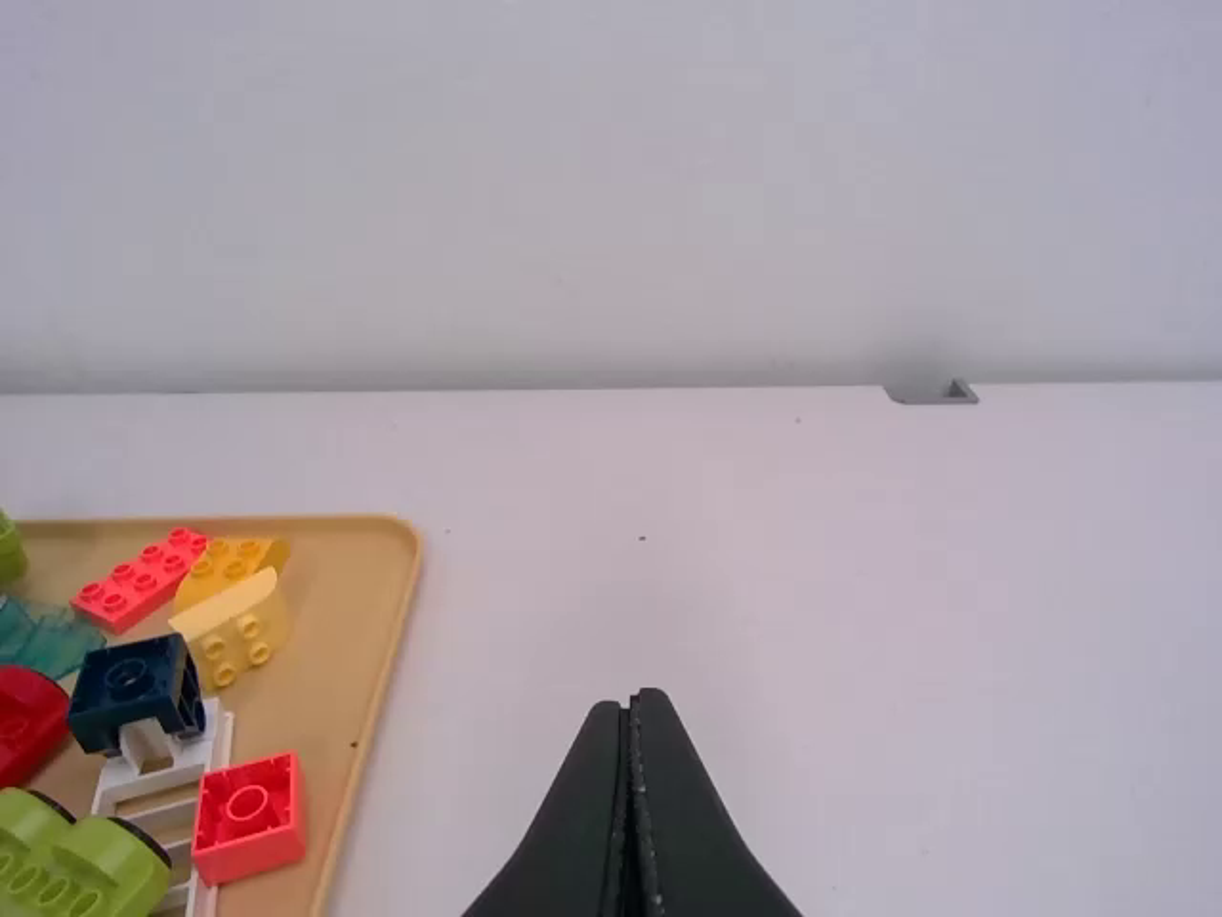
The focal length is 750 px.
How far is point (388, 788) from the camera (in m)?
0.288
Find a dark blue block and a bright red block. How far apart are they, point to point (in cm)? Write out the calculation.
Dark blue block: pixel (140, 694), depth: about 26.0 cm
Bright red block: pixel (251, 820), depth: about 25.0 cm
Gap across the image: about 5.9 cm
Depth gap = 26.0 - 25.0 = 1.0 cm
Distance = sqrt(gap across the image^2 + depth gap^2) = sqrt(5.9^2 + 1.0^2) = 6.0 cm
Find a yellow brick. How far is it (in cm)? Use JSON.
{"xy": [254, 558], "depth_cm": 36.8}
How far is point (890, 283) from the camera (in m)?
0.556
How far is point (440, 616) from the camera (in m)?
0.366
